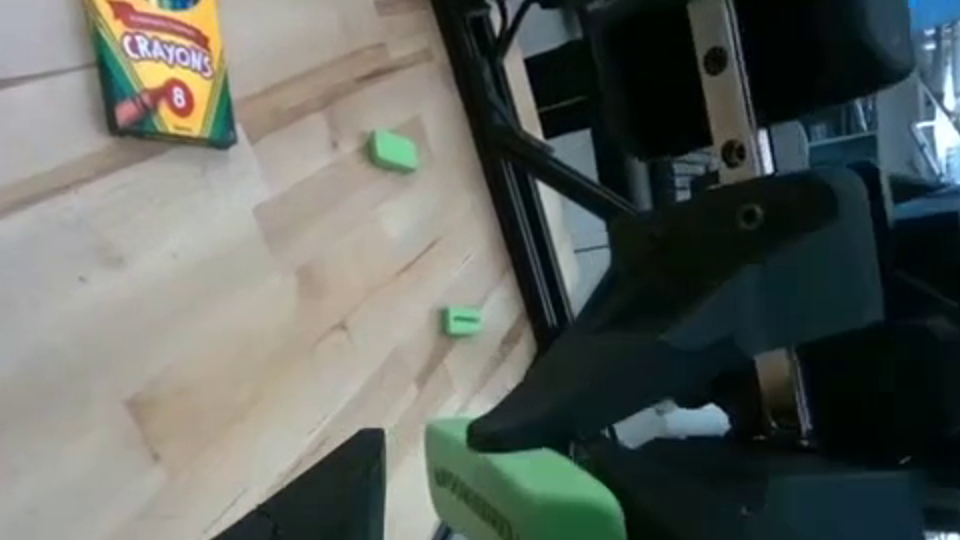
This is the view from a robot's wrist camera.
Operator: If the photo were mistakenly rotated 180 degrees and then flipped left-to-right, which side of centre would the yellow crayon box at pixel (155, 13) be on, left or right?
Robot: Left.
Operator: To slide the yellow crayon box at pixel (155, 13) toward the centre of the photo, which side of it should I push, left or right?
Robot: Left.
